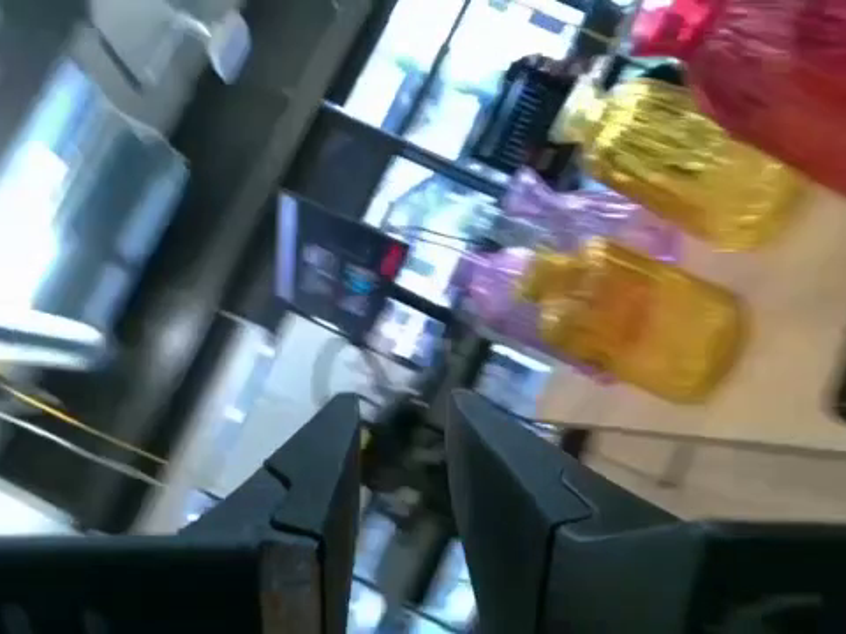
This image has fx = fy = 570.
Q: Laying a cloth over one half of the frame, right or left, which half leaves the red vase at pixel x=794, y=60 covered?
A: right
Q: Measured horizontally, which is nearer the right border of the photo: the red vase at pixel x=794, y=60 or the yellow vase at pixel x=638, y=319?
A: the red vase
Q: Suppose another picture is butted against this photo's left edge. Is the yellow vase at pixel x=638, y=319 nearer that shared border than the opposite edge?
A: no
